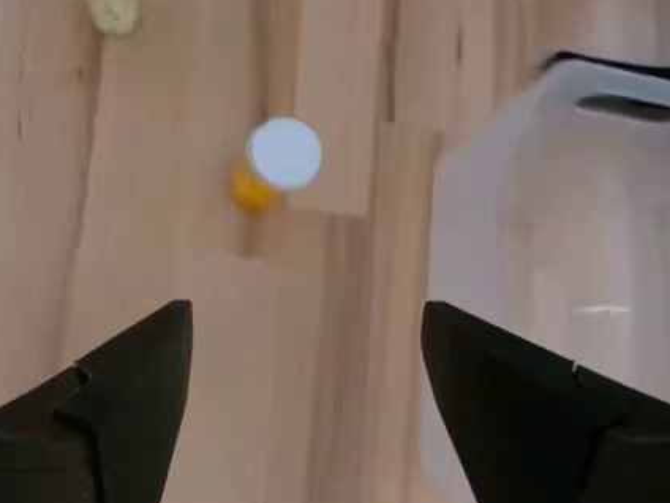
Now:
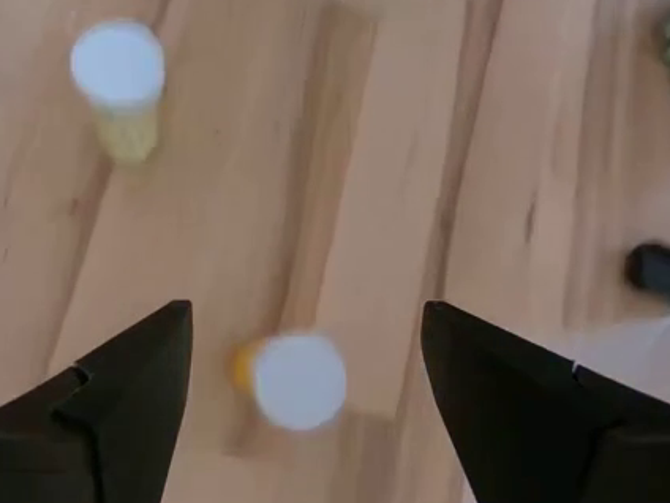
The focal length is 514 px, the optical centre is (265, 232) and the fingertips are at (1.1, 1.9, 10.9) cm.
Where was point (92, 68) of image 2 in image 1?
out of view
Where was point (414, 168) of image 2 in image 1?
[358, 7]
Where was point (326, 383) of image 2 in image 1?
[305, 150]
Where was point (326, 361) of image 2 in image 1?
[305, 136]
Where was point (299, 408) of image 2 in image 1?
[287, 164]
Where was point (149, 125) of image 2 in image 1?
out of view
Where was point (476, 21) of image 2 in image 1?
out of view
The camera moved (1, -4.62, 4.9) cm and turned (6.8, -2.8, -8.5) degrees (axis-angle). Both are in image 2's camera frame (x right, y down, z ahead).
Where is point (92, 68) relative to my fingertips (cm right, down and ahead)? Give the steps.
Match in image 1: out of view, so can't triangulate
Depth ≈ 14.9 cm
Right of the camera = (x − centre x) × depth ÷ focal length = (92 − 265) × 14.9 ÷ 514 = -5.0 cm
Down from the camera = (y − centre y) × depth ÷ focal length = (68 − 232) × 14.9 ÷ 514 = -4.8 cm
From the fingertips = (right, down, depth) − fingertips = (-5.0, -4.8, 14.9) − (1.1, 1.9, 10.9) = (-6.1, -6.7, 4.0) cm
Between the fingers? no
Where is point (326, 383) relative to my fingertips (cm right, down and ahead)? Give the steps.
Match in image 1: (305, 150)
Lens distortion: small
Corrected for the turn = (305, 150) rotated by (-6.8, 2.8, 8.5) degrees = (337, 220)
Disparity in y = 220 − 383 = -163 px
Pixels from centre = 220 − 232 = -12 px
Depth = (focal length × move down − pixels from centre × move ahead) ÷ disparity = (514 × (-4.62) − (-12) × 4.9) ÷ (-163) = (-2374.68 − (-58.8)) ÷ (-163) = -2315.88 ÷ (-163) = 14.2 cm
Right of the camera = (x − centre x) × depth ÷ focal length = (326 − 265) × 14.2 ÷ 514 = 1.7 cm
Down from the camera = (y − centre y) × depth ÷ focal length = (383 − 232) × 14.2 ÷ 514 = 4.2 cm
From the fingertips = (right, down, depth) − fingertips = (1.7, 4.2, 14.2) − (1.1, 1.9, 10.9) = (0.6, 2.3, 3.3) cm
Between the fingers? no
